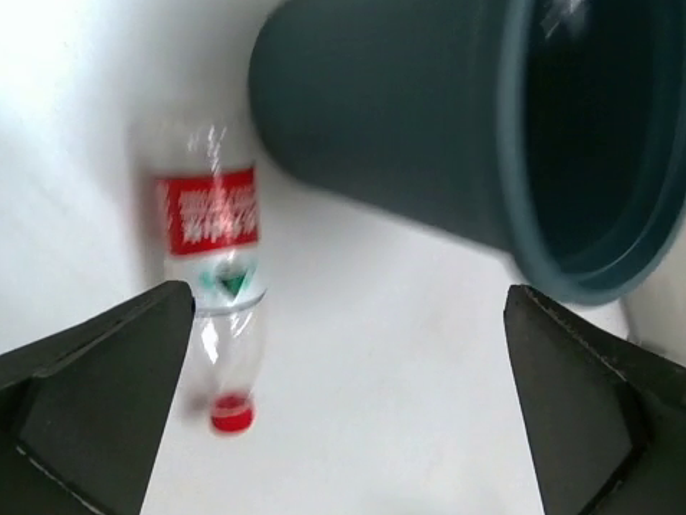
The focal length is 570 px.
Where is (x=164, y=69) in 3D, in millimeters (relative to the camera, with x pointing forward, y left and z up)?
(367, 116, 122)

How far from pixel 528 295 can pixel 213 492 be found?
1.322 ft

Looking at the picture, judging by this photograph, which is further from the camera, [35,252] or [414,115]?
[35,252]

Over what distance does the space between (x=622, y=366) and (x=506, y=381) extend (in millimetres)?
655

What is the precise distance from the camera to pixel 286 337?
476 millimetres

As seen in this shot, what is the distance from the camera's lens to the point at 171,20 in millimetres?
362

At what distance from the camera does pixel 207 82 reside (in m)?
0.39

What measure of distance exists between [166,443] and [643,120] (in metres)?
0.41

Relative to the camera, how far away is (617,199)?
362 millimetres

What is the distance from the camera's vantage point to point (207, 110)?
390 millimetres

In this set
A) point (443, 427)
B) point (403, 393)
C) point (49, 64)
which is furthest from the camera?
point (443, 427)

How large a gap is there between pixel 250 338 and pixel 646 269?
256 mm

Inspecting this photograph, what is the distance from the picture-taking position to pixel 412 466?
0.62 meters

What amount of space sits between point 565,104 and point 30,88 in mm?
344

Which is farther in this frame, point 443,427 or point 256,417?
point 443,427

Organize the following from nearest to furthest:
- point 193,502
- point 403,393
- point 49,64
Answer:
point 49,64
point 193,502
point 403,393

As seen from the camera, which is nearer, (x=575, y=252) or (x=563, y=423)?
(x=563, y=423)

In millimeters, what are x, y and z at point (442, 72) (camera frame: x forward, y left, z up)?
(238, -43, 80)

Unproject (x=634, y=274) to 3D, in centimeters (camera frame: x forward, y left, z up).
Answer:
(32.4, -17.1, -1.0)

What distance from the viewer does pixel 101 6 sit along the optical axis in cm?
33.5

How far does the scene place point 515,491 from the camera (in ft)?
2.54

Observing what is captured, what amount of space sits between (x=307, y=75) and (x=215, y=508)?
1.138 feet

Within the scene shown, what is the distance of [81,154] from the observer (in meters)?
0.35
